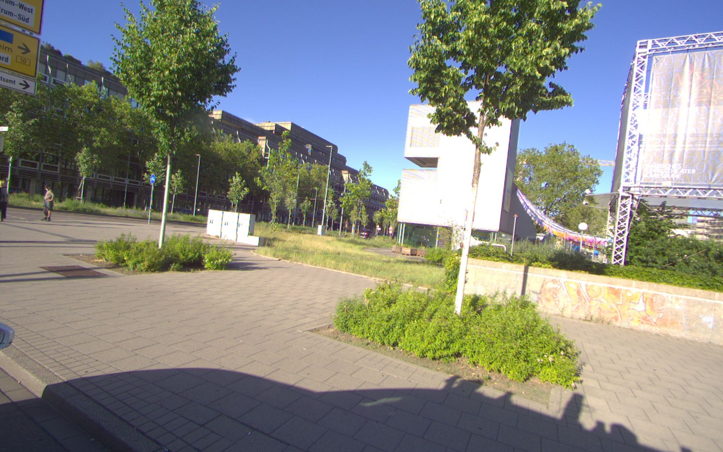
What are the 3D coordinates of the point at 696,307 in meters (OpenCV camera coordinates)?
(6.16, 1.28, 6.87)

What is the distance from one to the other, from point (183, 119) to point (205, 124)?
54 cm

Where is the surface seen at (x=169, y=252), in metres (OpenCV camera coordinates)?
(-4.38, 0.37, 8.41)

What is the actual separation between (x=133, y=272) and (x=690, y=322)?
10.7 m

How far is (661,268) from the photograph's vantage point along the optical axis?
1252 cm

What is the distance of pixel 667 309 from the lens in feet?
23.2

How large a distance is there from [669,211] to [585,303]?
9661 mm

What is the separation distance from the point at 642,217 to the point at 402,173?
76.2ft

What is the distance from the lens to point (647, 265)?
13.6 metres

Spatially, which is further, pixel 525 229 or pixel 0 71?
pixel 525 229

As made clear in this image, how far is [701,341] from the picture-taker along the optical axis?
681 centimetres

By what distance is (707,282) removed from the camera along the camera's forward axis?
35.8 ft

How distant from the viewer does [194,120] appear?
885 cm

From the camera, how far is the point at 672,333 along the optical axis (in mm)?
7023

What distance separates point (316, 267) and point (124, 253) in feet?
16.3

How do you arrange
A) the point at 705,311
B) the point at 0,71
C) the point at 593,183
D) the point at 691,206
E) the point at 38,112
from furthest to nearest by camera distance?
the point at 593,183 > the point at 38,112 > the point at 691,206 > the point at 0,71 > the point at 705,311

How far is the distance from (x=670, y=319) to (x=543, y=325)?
463 centimetres

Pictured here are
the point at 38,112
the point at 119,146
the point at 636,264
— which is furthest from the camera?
the point at 119,146

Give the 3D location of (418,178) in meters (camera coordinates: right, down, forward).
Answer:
(5.24, -5.26, 35.10)

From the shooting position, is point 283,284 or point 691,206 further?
point 691,206

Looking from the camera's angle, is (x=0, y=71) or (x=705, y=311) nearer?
(x=705, y=311)

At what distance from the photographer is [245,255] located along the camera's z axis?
1244 cm

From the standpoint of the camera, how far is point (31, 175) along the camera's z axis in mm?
53801
